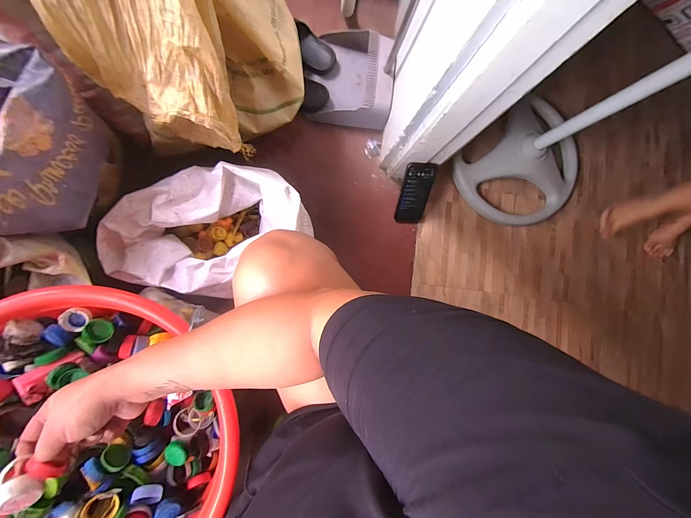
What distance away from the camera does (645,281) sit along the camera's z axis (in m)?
0.96

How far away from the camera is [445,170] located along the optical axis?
84.5cm

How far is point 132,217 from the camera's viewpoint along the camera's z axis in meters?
0.56

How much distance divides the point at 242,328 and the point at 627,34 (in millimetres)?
1483

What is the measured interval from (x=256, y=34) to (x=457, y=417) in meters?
0.62

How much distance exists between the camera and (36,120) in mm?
399

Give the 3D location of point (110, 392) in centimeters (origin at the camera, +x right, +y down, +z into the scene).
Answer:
(-21.5, 12.2, 27.0)

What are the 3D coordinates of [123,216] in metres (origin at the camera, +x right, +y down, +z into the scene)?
(-0.419, -0.080, 0.557)

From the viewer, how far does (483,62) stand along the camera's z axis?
414 mm

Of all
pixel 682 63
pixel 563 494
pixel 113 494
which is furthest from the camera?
pixel 682 63

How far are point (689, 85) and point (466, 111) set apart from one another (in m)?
1.13

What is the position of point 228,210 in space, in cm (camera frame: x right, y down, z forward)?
(-24.1, -10.0, 60.5)

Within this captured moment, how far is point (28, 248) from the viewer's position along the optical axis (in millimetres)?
466

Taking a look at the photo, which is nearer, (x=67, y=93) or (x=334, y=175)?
(x=67, y=93)

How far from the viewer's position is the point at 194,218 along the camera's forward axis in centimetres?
56.5

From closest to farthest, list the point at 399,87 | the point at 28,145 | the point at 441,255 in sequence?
1. the point at 28,145
2. the point at 399,87
3. the point at 441,255

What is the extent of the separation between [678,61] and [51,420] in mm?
1006

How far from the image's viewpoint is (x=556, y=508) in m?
0.09

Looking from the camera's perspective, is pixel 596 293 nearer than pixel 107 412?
No

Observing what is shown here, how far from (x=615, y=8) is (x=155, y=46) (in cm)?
57.5

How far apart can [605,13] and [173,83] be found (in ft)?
1.85

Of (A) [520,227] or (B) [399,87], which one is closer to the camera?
(B) [399,87]

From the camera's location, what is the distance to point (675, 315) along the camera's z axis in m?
0.98
